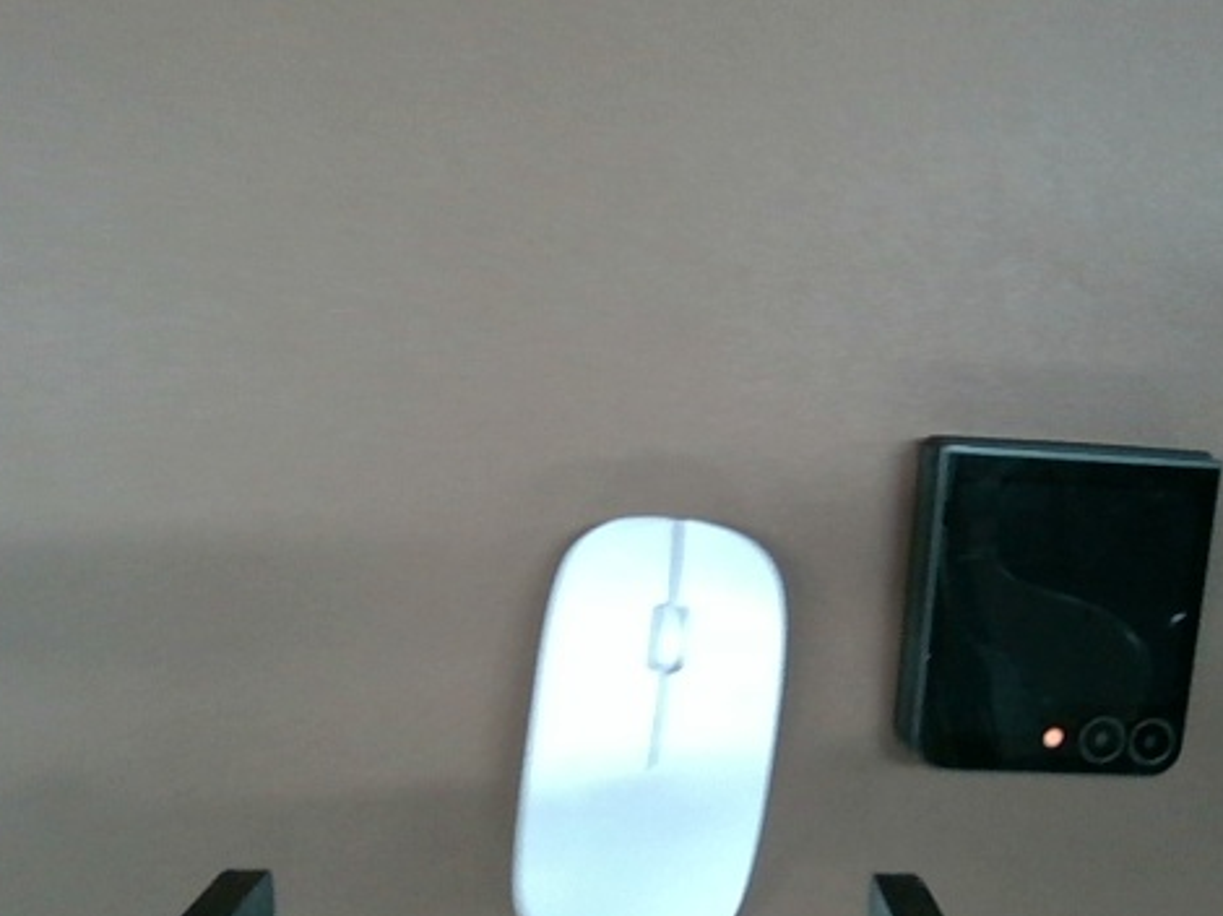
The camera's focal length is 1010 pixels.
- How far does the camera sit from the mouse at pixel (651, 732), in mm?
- Around 234 mm.
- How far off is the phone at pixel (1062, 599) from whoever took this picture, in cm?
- Around 24.7 cm.
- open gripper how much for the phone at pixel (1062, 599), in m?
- Around 0.073 m.
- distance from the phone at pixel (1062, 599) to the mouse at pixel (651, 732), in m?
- Around 0.107 m.
